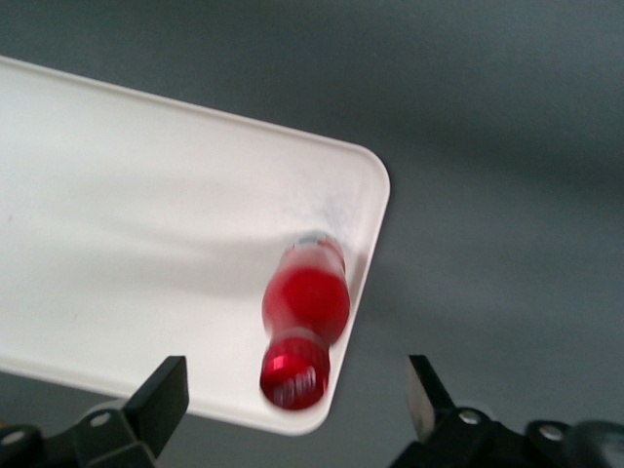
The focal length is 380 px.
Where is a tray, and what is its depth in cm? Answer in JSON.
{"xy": [146, 194], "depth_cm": 31.3}
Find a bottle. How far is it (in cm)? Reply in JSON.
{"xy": [303, 310], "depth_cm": 19.0}
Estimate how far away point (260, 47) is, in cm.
29.2
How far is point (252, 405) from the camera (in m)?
0.351
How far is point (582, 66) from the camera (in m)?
0.296
